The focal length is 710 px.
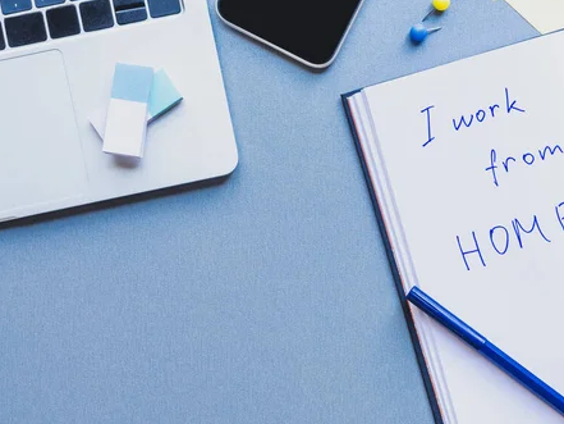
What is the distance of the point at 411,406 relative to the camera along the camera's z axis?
488mm

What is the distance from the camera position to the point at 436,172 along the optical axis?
485 millimetres

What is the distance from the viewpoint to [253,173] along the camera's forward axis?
499 mm

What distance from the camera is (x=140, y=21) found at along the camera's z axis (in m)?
0.48

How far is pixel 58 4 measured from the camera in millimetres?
478

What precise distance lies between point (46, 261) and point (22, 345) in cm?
6

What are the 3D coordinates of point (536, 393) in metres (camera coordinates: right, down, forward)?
(0.17, 0.12, 0.47)

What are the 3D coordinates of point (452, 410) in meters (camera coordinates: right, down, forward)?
(0.12, 0.14, 0.48)

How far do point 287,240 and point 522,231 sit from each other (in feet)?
0.53

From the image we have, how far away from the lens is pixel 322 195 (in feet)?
1.63

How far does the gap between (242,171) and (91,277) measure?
129 mm

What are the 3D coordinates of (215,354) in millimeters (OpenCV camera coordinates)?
(-46, 99, 497)

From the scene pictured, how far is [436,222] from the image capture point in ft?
1.58

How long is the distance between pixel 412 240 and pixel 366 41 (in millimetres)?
143

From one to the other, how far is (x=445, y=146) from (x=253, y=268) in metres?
0.16

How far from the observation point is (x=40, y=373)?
0.50 metres

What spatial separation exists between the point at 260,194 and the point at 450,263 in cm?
14

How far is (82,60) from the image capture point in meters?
0.48
